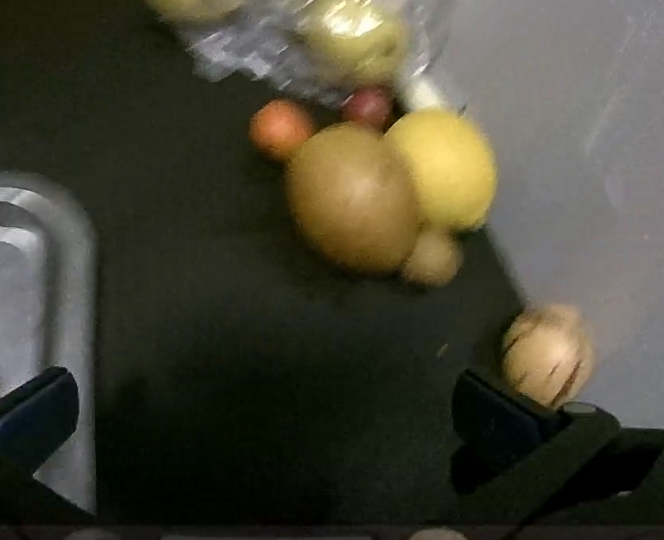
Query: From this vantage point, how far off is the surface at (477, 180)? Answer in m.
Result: 0.27 meters.
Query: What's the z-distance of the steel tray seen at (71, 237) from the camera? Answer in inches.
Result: 8 inches.
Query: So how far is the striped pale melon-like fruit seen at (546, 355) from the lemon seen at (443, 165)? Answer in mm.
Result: 99 millimeters.
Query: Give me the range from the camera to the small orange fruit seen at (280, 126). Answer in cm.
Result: 26 centimeters.
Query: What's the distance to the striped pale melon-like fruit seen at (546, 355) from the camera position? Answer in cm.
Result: 26 centimeters.
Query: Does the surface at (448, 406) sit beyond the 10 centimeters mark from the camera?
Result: Yes.
